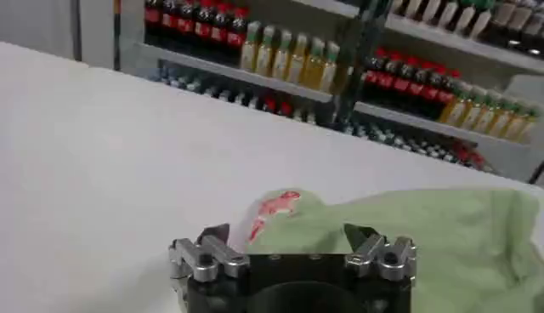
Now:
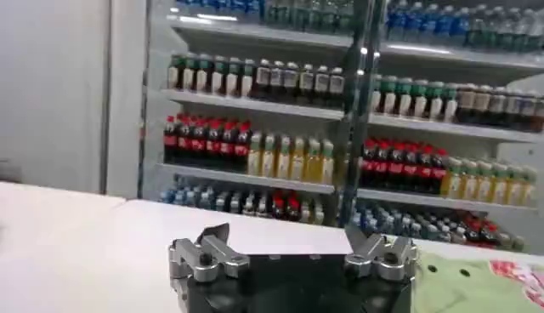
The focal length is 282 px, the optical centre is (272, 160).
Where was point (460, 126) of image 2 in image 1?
[482, 45]
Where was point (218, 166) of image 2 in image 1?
[207, 55]
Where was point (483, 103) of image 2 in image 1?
[520, 21]
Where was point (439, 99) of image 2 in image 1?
[471, 9]
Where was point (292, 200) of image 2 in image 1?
[285, 105]
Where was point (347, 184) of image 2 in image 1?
[346, 95]
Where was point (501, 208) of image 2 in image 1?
[494, 141]
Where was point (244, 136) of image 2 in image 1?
[239, 23]
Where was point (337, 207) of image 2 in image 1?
[330, 118]
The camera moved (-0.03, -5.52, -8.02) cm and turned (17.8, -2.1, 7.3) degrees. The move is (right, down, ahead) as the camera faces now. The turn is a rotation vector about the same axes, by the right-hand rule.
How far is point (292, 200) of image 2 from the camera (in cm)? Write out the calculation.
Same point in image 1: (285, 105)
Lens distortion: small
Without the rotation = (285, 105) rotated by (-17.8, 2.1, -7.3) degrees = (294, 191)
Disparity in y = 191 - 200 = -9 px, too small to triangulate
Depth ~ 143.7 cm
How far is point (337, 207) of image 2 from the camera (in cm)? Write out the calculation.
Same point in image 1: (330, 118)
Lens distortion: small
Without the rotation = (330, 118) rotated by (-17.8, 2.1, -7.3) degrees = (341, 198)
Disparity in y = 198 - 207 = -9 px, too small to triangulate
Depth ~ 130.4 cm
